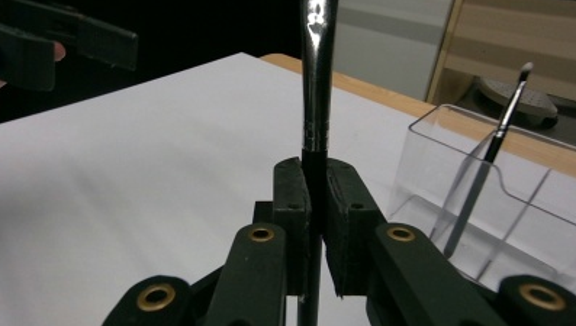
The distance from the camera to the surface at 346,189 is 8.5 cm.
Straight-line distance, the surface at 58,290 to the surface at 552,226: 33.2 cm.
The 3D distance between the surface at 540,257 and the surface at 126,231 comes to 31.0 cm.
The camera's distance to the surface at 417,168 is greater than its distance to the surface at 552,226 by 5.2 cm.
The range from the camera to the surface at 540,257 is 19.5 cm.
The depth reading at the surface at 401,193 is 25.7 cm.
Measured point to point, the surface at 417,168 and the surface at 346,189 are 16.9 cm apart.
